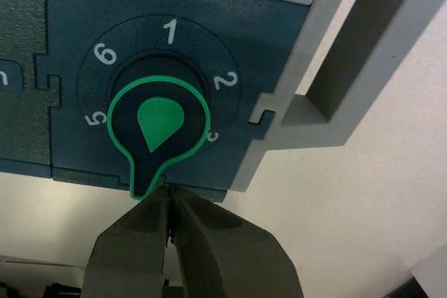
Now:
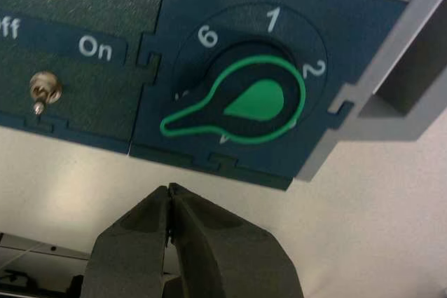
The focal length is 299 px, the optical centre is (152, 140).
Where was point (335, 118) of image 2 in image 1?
[258, 127]
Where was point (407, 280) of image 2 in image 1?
[374, 263]
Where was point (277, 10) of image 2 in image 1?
[173, 21]
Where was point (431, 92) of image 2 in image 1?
[351, 96]
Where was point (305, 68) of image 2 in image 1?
[216, 79]
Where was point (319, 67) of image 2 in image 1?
[231, 78]
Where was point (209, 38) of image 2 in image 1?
[107, 56]
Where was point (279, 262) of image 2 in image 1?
on the gripper
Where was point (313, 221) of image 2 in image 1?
[276, 216]
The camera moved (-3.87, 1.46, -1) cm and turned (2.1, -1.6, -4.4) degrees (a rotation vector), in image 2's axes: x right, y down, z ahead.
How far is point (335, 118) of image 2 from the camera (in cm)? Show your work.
Same point in image 1: (258, 127)
Lens distortion: small
Corrected for the turn = (258, 127) rotated by (-2.1, 1.6, 4.4) degrees = (268, 146)
Parallax in x = 268 - 335 = -67 px
Pixels from centre = 268 - 152 = 116 px
Depth = (focal length * move right - pixels from centre * move ahead) / parallax = (299 * (-3.87) - 116 * (-1)) / (-67) = (-1157.13 - (-116)) / (-67) = -1041.13 / (-67) = 15.5 cm
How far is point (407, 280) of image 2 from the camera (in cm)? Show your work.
Same point in image 1: (374, 263)
Lens distortion: small
Corrected for the turn = (374, 263) rotated by (-2.1, 1.6, 4.4) degrees = (380, 297)
Parallax in x = 380 - 407 = -27 px
Pixels from centre = 380 - 152 = 228 px
Depth = (focal length * move right - pixels from centre * move ahead) / parallax = (299 * (-3.87) - 228 * (-1)) / (-27) = (-1157.13 - (-228)) / (-27) = -929.13 / (-27) = 34.4 cm
